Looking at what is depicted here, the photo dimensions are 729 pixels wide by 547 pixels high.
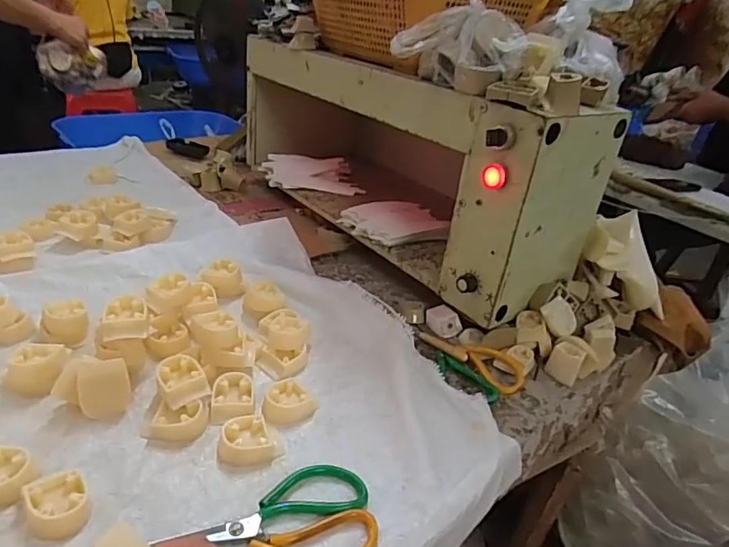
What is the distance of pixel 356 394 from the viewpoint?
603 millimetres

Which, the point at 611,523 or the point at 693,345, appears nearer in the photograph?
the point at 693,345

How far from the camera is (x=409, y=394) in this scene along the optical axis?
1.985 feet

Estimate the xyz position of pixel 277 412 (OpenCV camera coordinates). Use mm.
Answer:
(-97, 154, 559)

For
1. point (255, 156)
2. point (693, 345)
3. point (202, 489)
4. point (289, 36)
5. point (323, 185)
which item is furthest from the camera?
point (255, 156)

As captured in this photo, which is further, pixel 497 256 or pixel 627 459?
pixel 627 459

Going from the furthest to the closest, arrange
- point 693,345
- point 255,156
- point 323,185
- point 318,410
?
point 255,156, point 323,185, point 693,345, point 318,410

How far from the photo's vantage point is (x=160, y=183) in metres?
1.119

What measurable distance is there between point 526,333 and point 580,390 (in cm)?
9.7

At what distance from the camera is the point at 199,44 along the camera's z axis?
167.2 cm

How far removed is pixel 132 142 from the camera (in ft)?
4.274

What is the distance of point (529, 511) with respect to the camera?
0.919 meters

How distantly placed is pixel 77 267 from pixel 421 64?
1.857 feet

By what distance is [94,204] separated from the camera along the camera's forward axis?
0.921 m

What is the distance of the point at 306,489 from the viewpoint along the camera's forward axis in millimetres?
487

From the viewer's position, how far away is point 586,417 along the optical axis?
72.2 centimetres

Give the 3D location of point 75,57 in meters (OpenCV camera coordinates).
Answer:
(-0.807, -0.603, 1.397)

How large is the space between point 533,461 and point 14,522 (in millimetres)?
545

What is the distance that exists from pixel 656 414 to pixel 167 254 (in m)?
0.932

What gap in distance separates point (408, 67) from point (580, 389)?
1.664 ft

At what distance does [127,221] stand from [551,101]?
679mm

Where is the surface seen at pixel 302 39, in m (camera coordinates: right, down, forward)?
(-0.111, -0.420, 0.913)

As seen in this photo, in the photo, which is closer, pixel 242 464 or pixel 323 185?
pixel 242 464
